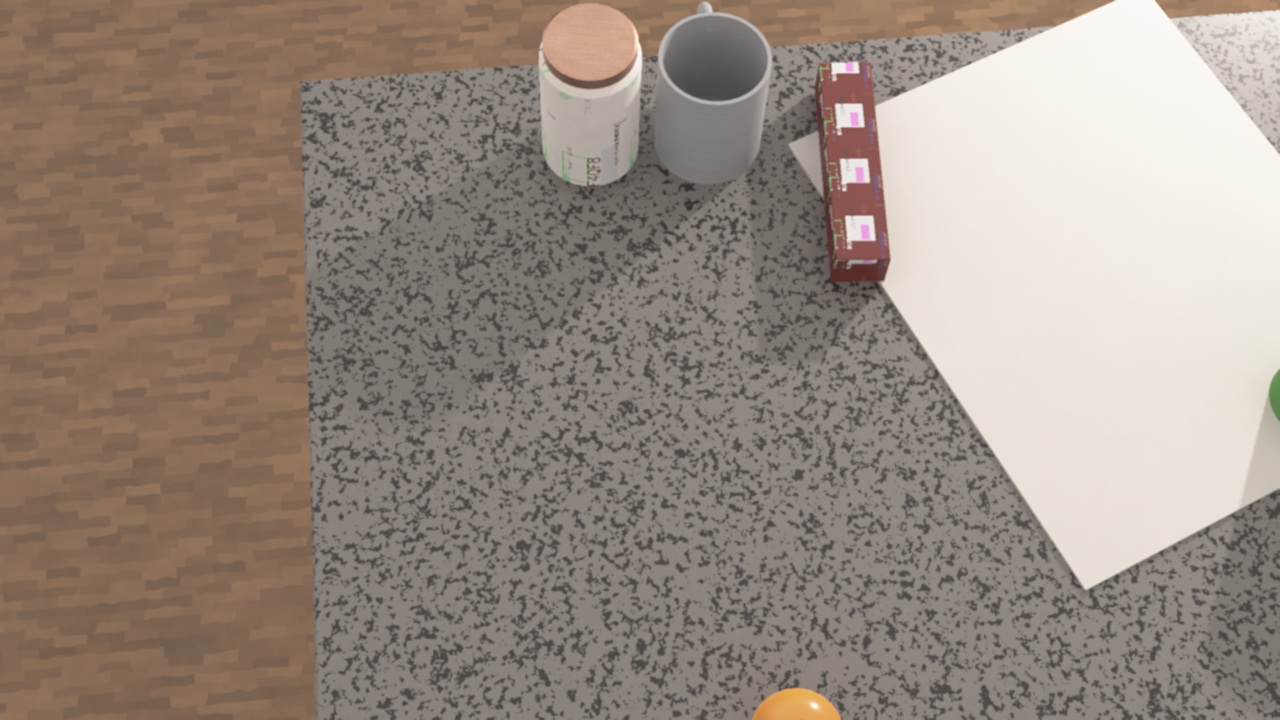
**Question:** What's the camera's distance to the point at (581,101)?
**Answer:** 1.33 m

**Question:** What's the camera's distance to the jar at pixel (590,94)?
**Answer:** 1.33 m

**Question:** What's the camera's distance to the box at pixel (851,173)?
**Answer:** 1.41 m

**Question:** What's the camera's distance to the point at (558,100)?
**Answer:** 1.34 m

**Question:** What's the camera's distance to the mug at pixel (711,73)?
**Answer:** 1.45 m

**Question:** What's the camera's distance to the point at (768,707)?
**Answer:** 1.20 m

